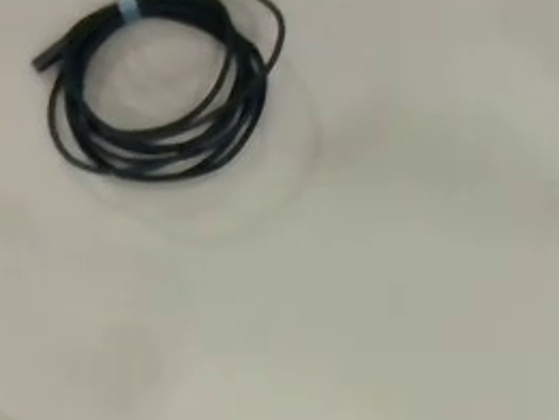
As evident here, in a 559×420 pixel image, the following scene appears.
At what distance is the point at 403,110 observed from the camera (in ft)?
1.589

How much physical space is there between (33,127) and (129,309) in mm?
136

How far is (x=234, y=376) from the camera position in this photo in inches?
17.28

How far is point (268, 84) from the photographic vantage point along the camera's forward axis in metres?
0.488

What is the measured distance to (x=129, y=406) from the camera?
43.3cm

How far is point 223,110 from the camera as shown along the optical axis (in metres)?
0.452

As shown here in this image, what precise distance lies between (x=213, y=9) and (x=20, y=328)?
0.764 ft

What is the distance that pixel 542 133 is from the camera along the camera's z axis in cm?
48.2

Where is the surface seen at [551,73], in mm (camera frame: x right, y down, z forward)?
(181, -94, 494)

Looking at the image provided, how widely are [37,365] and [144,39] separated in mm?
220

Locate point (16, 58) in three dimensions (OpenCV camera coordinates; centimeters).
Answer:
(-17.3, -10.5, 49.4)

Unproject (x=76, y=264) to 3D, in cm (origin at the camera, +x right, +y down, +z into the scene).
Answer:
(-12.2, 3.2, 45.6)

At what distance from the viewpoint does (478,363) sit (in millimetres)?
442

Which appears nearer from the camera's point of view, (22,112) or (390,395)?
(390,395)

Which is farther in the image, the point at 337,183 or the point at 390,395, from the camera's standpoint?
the point at 337,183

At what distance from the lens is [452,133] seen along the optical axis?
1.577 feet

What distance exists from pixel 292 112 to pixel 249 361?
6.13 inches

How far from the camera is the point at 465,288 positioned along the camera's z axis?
0.454 meters

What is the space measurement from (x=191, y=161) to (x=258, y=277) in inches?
3.24

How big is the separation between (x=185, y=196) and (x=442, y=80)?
0.590ft
